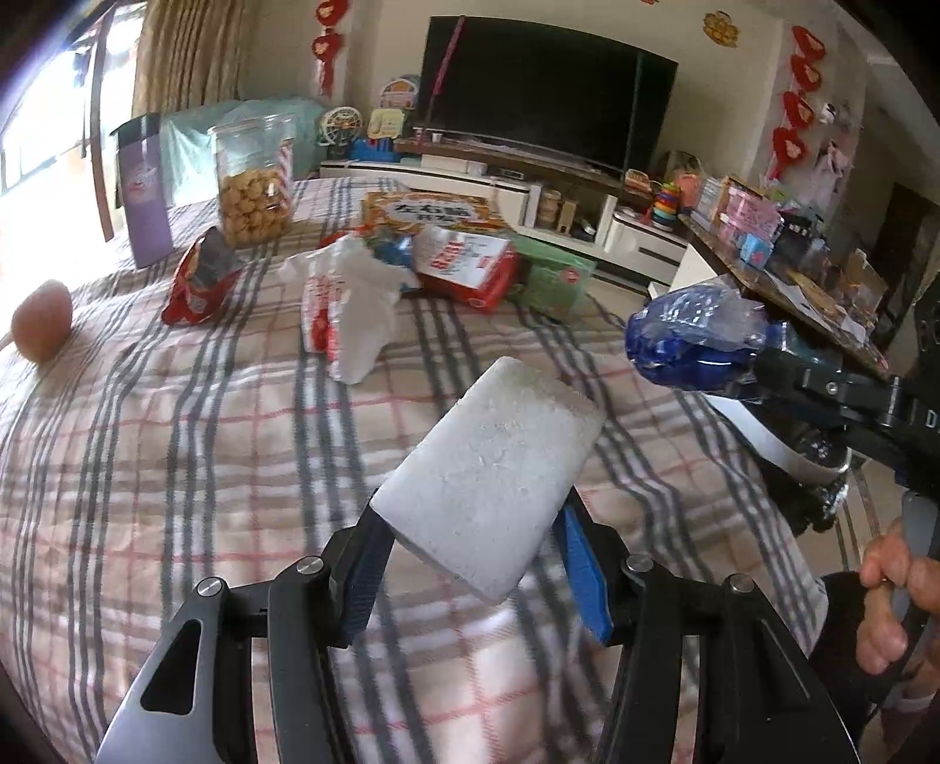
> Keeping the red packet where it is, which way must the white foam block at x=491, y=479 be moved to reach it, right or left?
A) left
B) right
A)
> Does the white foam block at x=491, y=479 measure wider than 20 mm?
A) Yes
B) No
A)
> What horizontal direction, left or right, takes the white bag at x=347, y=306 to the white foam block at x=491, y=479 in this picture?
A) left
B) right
B)
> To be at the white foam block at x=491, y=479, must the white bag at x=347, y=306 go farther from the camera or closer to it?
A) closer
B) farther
A)
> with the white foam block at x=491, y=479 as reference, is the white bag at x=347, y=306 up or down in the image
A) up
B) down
A)
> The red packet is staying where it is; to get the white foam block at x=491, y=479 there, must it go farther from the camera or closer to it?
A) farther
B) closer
A)
